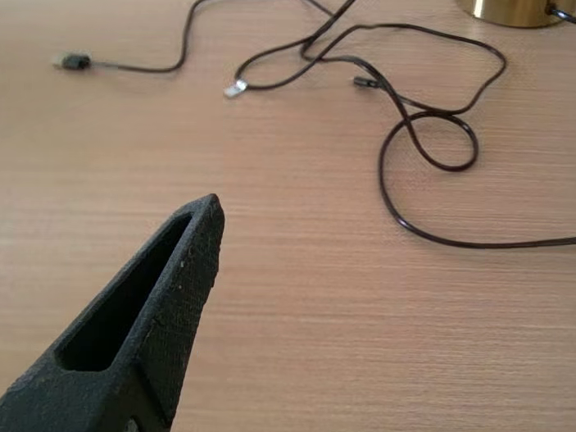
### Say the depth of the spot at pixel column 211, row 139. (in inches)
16.2 in or so.

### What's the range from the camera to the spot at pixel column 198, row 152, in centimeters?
Estimated at 40.5 cm.

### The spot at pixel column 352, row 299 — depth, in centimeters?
Looks like 31.2 cm.

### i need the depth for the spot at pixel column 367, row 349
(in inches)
That's 11.5 in.

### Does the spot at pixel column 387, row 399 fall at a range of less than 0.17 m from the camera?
Nope.

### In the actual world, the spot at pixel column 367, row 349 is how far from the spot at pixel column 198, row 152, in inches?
I get 7.8 in.

